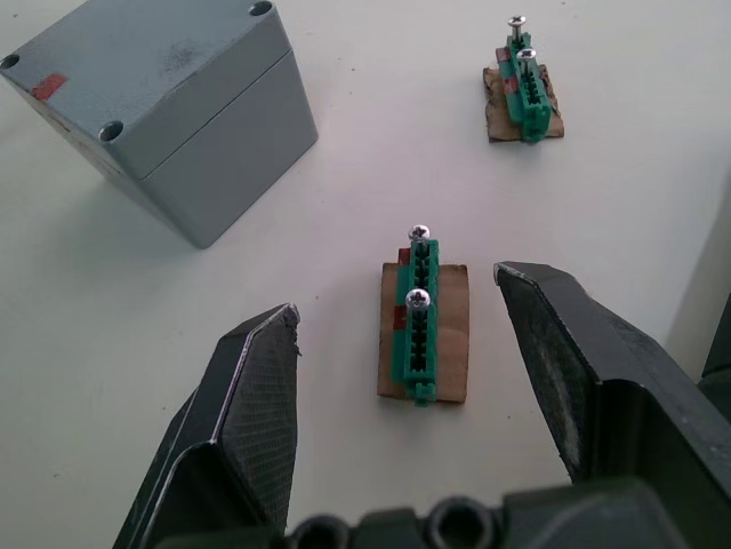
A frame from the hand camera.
measured depth of pixel (353, 335) (inches) ... 5
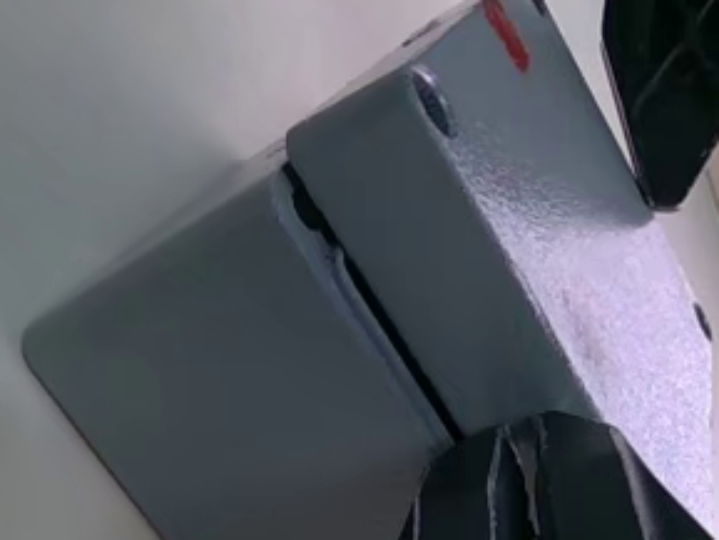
measured depth of pixel (95, 362) (inches) ... 4
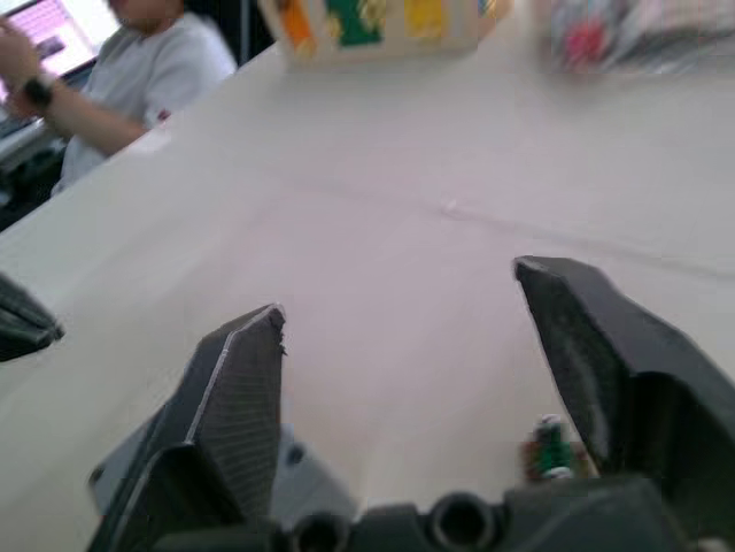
measured depth of pixel (225, 510) (inches) ... 3
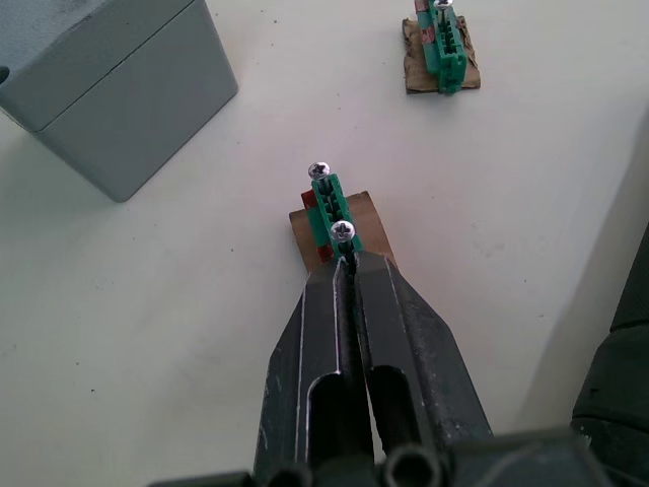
measured depth of pixel (112, 197) (inches) ... 5
